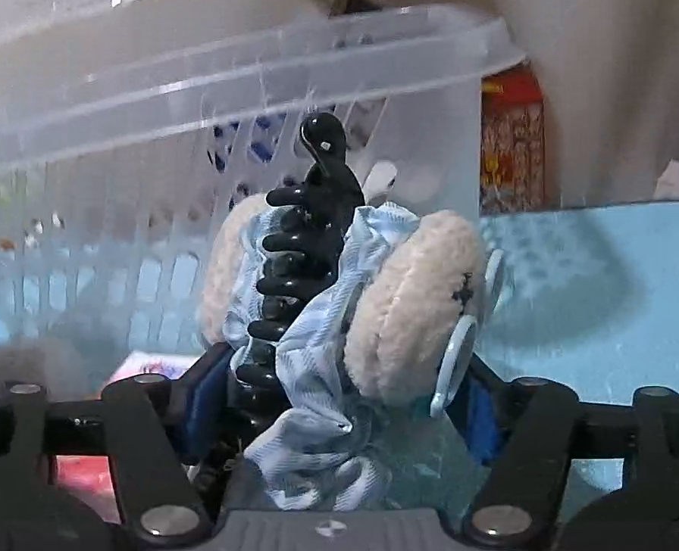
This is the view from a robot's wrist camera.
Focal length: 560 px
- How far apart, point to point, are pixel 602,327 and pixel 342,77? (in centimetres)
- 15.0 cm.
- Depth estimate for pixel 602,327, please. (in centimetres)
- 22.2 cm.
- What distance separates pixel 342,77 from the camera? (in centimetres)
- 16.0 cm.
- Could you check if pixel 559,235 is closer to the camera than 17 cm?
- No.
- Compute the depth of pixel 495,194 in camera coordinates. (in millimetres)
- 1093 mm.
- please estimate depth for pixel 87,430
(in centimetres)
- 8.5 cm.
